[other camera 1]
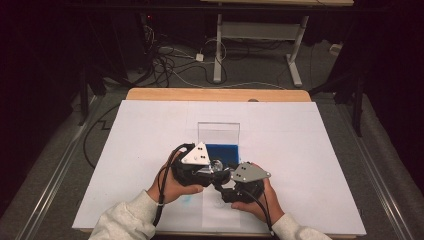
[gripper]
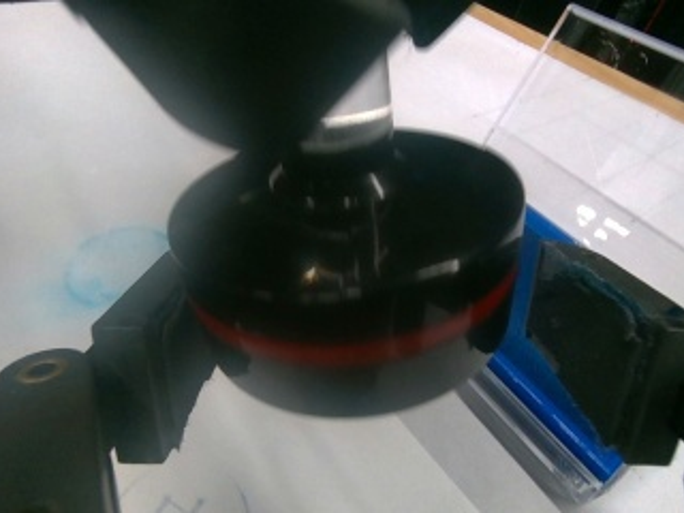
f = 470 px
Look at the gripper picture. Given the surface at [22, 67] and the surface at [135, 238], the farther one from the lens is the surface at [22, 67].
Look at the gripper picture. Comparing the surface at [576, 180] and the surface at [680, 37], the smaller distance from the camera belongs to the surface at [576, 180].
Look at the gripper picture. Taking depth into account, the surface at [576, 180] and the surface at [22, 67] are 348 millimeters apart.
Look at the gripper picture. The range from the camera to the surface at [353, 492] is 140 millimeters.
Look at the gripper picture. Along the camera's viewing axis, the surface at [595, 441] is 145 millimeters out.
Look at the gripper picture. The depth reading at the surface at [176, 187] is 228 millimeters.
